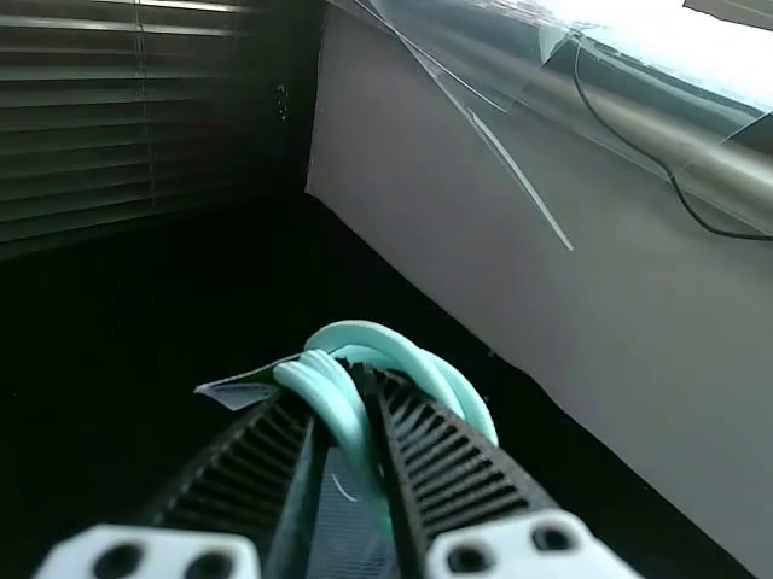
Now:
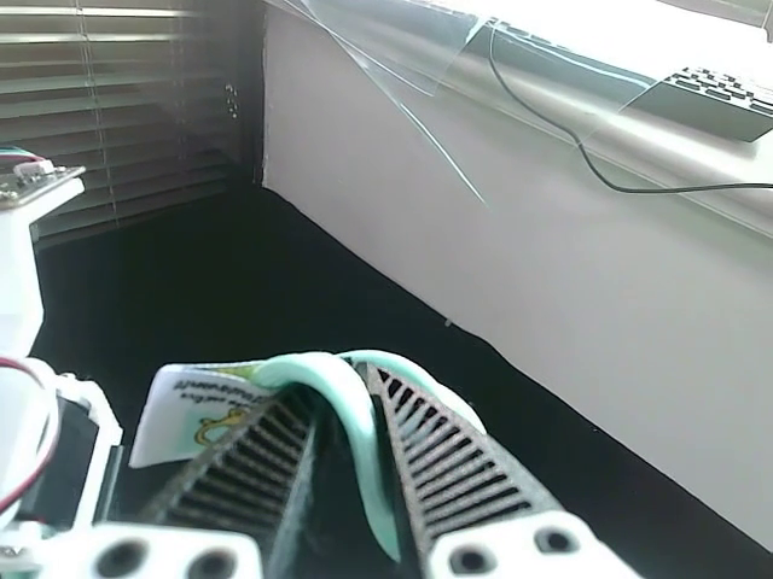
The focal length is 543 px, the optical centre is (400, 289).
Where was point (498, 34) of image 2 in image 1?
[583, 51]
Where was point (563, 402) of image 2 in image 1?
[614, 450]
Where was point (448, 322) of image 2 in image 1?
[491, 353]
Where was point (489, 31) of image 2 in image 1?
[574, 47]
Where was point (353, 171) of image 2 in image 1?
[402, 184]
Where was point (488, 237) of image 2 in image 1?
[547, 266]
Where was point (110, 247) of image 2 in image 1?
[146, 245]
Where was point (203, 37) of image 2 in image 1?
[259, 36]
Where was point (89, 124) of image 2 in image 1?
[137, 117]
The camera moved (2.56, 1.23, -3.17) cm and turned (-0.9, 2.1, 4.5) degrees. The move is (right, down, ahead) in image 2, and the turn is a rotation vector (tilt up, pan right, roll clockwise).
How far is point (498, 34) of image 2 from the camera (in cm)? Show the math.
Same point in image 1: (583, 51)
Lens distortion: small
Without the rotation = (583, 51) rotated by (0.9, -2.1, -4.5) degrees = (543, 31)
Parallax in x = 543 - 498 = 45 px
Pixels from centre = 543 - 400 = 143 px
Depth = (focal length × move right - pixels from centre × move ahead) / parallax = (543 × 2.56 - 143 × (-3.17)) / 45 = (1390.08 - (-453.31)) / 45 = 1843.39 / 45 = 41.0 cm
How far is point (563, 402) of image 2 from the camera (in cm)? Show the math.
Same point in image 1: (614, 450)
Lens distortion: small
Without the rotation = (614, 450) rotated by (0.9, -2.1, -4.5) degrees = (602, 422)
Parallax in x = 602 - 563 = 39 px
Pixels from centre = 602 - 400 = 202 px
Depth = (focal length × move right - pixels from centre × move ahead) / parallax = (543 × 2.56 - 202 × (-3.17)) / 39 = (1390.08 - (-640.34)) / 39 = 2030.42 / 39 = 52.1 cm
